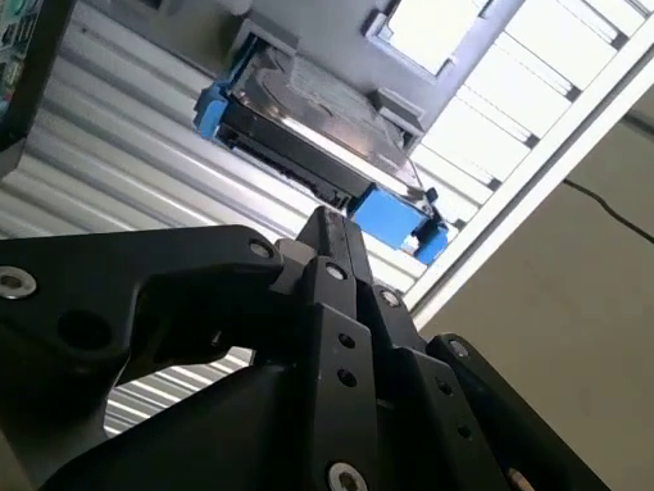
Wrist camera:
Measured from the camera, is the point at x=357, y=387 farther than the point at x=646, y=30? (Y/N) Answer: N.
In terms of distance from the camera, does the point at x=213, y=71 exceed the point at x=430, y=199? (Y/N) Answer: Y.
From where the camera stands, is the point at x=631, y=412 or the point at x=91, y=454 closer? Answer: Comparing how far the point at x=631, y=412 and the point at x=91, y=454 are from the camera, the nearer is the point at x=91, y=454.
